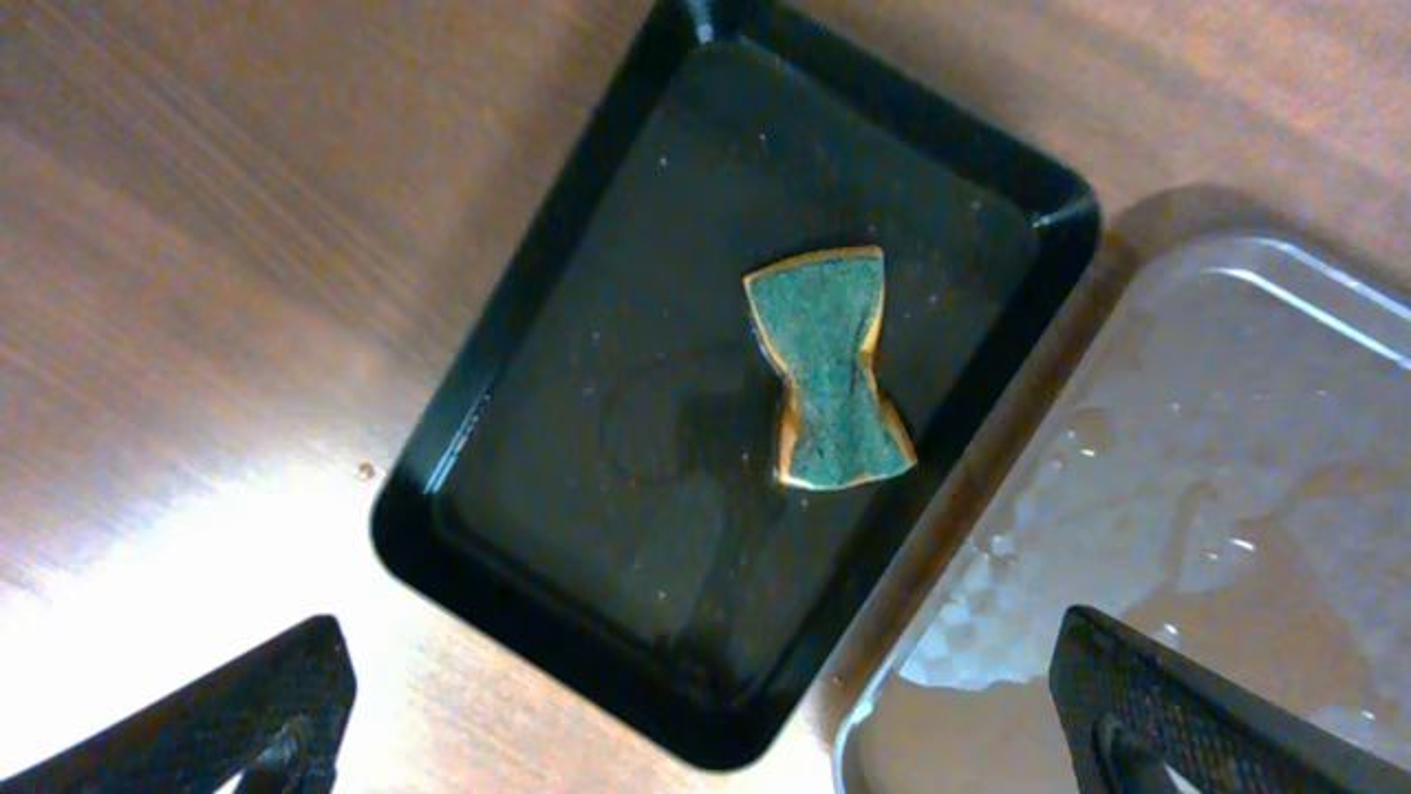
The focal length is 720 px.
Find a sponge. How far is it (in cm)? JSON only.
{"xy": [816, 296], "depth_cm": 27.8}
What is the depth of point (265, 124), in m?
0.329
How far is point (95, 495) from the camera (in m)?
0.348
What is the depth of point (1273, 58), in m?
0.289
